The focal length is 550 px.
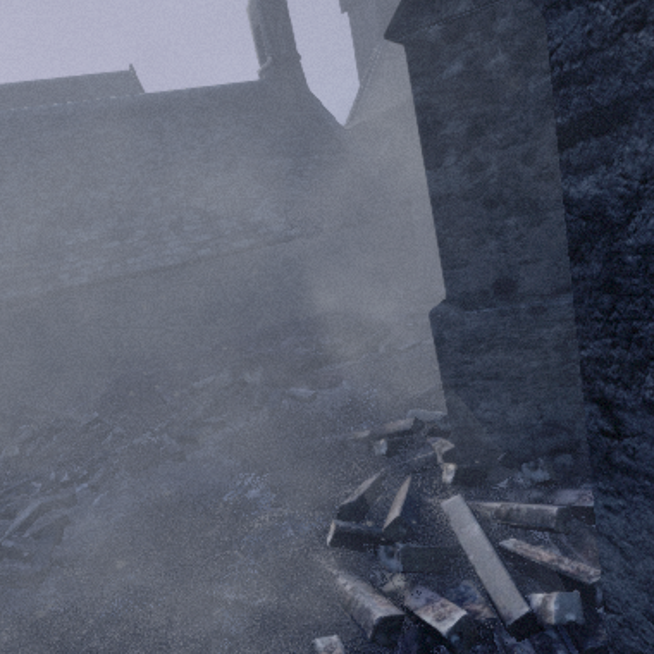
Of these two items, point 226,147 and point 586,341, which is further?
point 226,147

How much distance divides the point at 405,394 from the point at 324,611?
4.99m

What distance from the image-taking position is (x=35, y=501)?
8388mm

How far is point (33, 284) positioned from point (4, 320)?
1.27 metres

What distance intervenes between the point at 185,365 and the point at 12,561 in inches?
293

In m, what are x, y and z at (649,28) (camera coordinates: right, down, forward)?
(0.71, -0.65, 1.24)

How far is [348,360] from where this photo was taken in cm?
1223

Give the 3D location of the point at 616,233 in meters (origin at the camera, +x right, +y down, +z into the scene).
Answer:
(0.76, -0.24, 1.44)

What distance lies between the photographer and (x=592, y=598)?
12.7 feet

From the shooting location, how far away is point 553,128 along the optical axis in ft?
15.2

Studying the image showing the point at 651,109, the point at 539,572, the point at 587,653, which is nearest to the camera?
the point at 651,109

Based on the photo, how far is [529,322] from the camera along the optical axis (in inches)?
201

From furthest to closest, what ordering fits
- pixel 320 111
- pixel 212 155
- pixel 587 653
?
pixel 320 111 → pixel 212 155 → pixel 587 653

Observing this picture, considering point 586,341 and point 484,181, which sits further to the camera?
point 484,181

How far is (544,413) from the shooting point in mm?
5258

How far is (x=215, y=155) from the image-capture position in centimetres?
2087

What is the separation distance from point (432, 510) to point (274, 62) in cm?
2238

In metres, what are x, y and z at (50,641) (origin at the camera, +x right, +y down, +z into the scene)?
(-2.47, 2.83, 4.84)

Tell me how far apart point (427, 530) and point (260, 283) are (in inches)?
564

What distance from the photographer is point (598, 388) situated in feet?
5.31

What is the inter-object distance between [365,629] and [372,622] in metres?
0.09

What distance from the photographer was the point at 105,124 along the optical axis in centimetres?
2136
